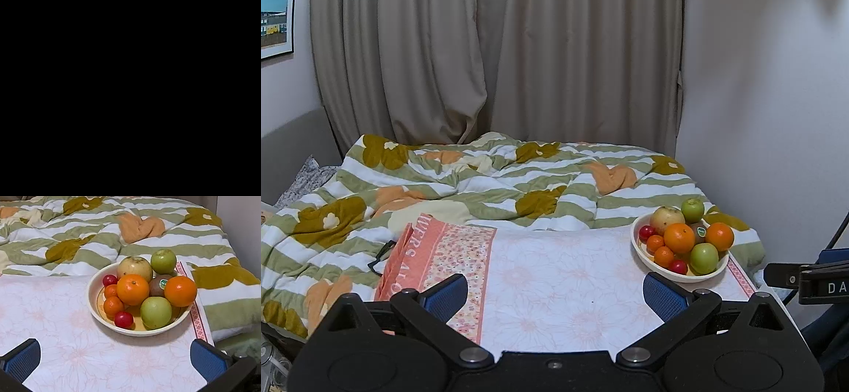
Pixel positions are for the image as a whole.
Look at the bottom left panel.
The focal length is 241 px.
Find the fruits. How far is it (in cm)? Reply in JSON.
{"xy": [133, 289], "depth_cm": 40.4}
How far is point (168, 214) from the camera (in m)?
1.11
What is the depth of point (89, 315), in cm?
44.3
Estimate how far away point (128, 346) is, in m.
0.39
